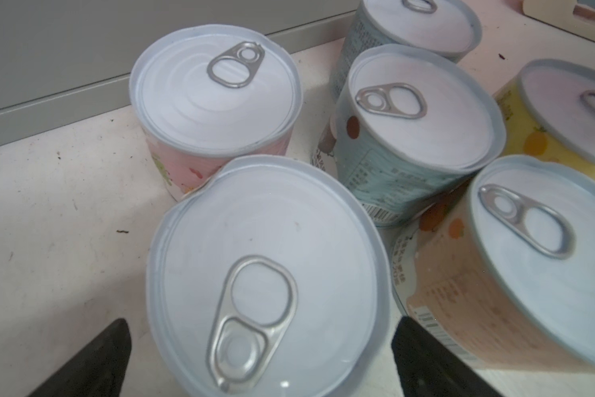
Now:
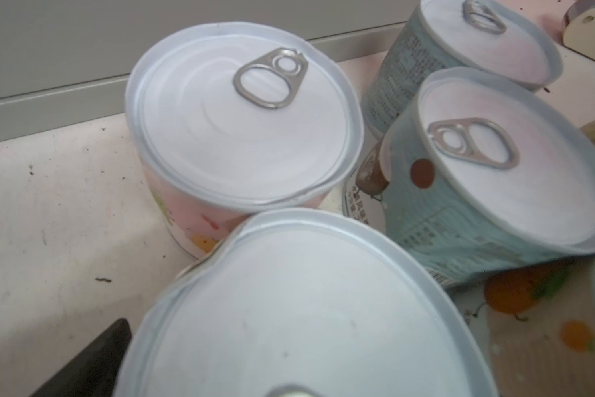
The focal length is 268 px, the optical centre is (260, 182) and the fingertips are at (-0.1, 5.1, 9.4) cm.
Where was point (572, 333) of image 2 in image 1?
[454, 227]
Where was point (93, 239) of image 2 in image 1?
[112, 203]
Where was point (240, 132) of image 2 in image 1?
[213, 106]
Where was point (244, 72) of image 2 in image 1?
[215, 62]
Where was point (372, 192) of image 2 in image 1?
[327, 150]
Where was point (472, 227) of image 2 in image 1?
[387, 162]
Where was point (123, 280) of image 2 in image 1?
[138, 231]
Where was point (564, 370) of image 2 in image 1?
[449, 253]
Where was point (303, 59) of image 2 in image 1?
[261, 49]
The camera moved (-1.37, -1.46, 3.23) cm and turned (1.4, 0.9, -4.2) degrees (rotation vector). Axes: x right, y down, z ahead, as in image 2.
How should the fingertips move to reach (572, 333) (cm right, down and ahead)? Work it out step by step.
In image 1: (454, 227)
Lens distortion: small
With the camera's turn undone = (454, 227) rotated by (-1.4, -0.9, 4.2) degrees = (445, 247)
Parallax in x = 445 - 572 = -127 px
Pixels from centre = 445 - 260 = 185 px
Depth = (focal length · move right - pixels from centre · move ahead) / parallax = (268 · (-1.37) - 185 · 3.23) / (-127) = (-367.16 - 597.55) / (-127) = -964.71 / (-127) = 7.6 cm
Right of the camera ≈ 8.9 cm
Down from the camera ≈ 4.0 cm
Offset = (right, down, depth) - fingertips = (8.9, 4.0, 7.6) - (-0.1, 5.1, 9.4) = (9.0, -1.1, -1.8) cm
If I closed now, would that point be between the fingertips? no
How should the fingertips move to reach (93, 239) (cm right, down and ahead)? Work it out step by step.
In image 1: (112, 203)
Lens distortion: small
With the camera's turn undone = (112, 203) rotated by (-1.4, -0.9, 4.2) degrees = (105, 199)
Parallax in y = 199 - 239 = -40 px
Pixels from centre = 199 - 182 = 17 px
Depth = (focal length · move down - pixels from centre · move ahead) / parallax = (268 · (-1.46) - 17 · 3.23) / (-40) = (-391.28 - 54.91) / (-40) = -446.19 / (-40) = 11.2 cm
Right of the camera ≈ -7.0 cm
Down from the camera ≈ 2.2 cm
Offset = (right, down, depth) - fingertips = (-7.0, 2.2, 11.2) - (-0.1, 5.1, 9.4) = (-6.9, -2.9, 1.8) cm
If I closed now, would that point be between the fingertips? no
